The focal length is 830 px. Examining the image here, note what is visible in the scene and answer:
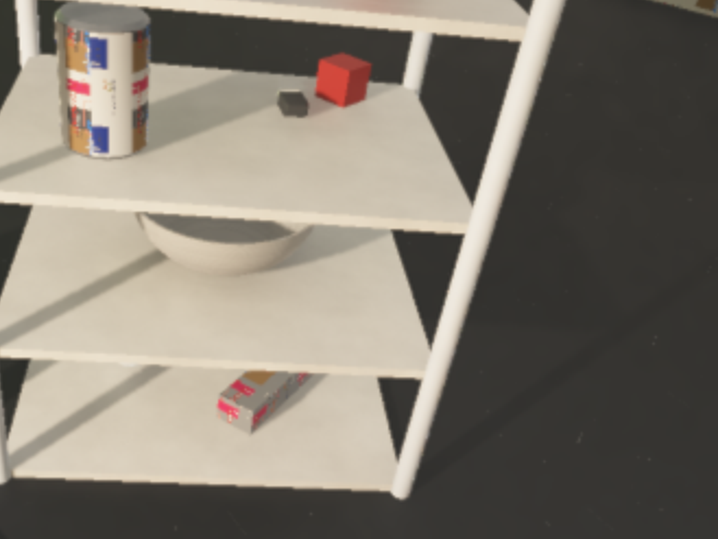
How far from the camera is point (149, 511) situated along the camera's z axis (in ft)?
2.543

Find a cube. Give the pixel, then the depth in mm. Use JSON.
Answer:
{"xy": [343, 79], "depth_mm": 854}

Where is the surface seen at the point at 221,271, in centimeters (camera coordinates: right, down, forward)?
(-13.6, 0.2, 81.0)

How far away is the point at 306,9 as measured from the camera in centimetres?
58.5

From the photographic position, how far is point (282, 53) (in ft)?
6.494

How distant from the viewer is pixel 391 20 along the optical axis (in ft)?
1.962

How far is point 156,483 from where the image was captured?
808mm

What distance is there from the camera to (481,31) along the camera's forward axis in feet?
2.009

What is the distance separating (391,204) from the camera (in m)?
0.704

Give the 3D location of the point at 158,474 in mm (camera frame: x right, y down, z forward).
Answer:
(-203, 207, 806)

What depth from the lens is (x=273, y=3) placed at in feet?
1.903

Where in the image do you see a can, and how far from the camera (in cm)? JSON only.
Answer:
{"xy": [103, 77], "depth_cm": 64.9}
